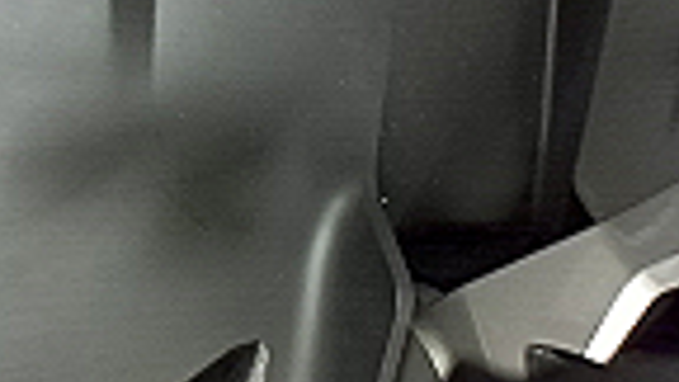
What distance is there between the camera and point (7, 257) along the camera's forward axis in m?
0.162

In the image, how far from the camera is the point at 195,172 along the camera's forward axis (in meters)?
0.193

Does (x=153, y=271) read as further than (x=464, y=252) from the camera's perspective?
No

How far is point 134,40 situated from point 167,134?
4.0cm

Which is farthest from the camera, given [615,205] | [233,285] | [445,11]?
[615,205]

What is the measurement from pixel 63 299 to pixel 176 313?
0.164 ft

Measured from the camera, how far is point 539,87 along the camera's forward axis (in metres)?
0.345

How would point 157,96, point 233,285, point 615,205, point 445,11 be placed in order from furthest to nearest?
point 615,205 → point 445,11 → point 233,285 → point 157,96

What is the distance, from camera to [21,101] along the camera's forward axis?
0.504 ft

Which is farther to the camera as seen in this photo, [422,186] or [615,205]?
[615,205]

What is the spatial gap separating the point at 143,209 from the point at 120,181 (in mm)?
16

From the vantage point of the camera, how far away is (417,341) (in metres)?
0.229

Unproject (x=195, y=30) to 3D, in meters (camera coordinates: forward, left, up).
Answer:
(0.180, 0.062, 0.069)

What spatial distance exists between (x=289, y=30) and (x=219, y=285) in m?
0.131

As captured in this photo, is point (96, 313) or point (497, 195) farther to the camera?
point (497, 195)

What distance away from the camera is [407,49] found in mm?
279

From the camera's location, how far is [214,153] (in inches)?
7.71

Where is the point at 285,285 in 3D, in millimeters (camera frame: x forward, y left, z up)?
(231, 30, -52)

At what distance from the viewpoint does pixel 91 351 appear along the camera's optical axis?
7.46 inches

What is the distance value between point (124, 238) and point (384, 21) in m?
0.168

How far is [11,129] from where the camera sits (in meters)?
0.154

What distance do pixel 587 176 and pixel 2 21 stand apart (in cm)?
37.8

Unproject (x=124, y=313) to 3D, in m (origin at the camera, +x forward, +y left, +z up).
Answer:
(0.192, 0.100, -0.057)
